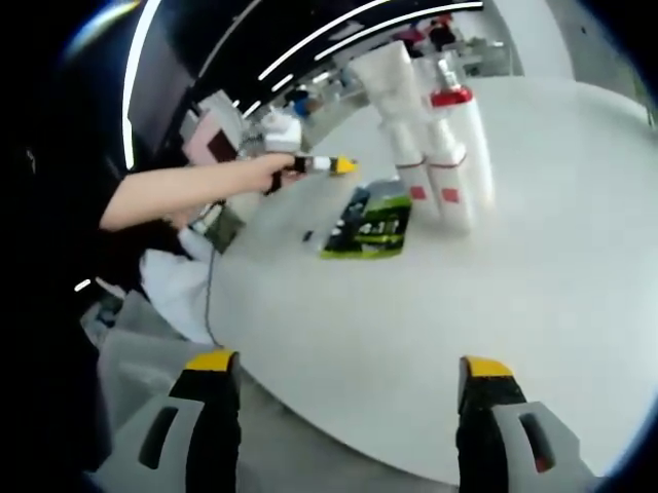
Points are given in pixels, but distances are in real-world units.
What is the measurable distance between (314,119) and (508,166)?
2889 mm

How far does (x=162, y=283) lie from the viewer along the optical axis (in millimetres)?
494

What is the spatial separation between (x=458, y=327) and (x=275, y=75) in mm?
5679

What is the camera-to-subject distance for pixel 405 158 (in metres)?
0.164

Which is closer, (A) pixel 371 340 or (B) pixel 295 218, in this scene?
(A) pixel 371 340

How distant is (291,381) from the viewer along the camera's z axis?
18.7 centimetres

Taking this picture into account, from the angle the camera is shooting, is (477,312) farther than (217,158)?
No

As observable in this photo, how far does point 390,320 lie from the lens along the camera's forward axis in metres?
0.180

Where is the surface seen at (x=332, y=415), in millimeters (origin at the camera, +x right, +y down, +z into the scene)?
(-8, 130, 146)

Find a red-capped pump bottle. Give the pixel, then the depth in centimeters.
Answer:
(460, 154), 13.5 centimeters

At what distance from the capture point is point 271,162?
331 mm

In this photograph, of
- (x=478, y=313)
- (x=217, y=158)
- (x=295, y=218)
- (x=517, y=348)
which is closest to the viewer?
(x=517, y=348)

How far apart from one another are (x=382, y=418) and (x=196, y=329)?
2.269ft

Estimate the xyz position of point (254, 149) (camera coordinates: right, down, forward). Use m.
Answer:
(-0.163, -0.200, 0.345)

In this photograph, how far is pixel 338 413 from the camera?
0.145m

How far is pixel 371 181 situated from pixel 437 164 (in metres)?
0.214

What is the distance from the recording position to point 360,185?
361 mm

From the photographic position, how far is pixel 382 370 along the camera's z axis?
15.4cm
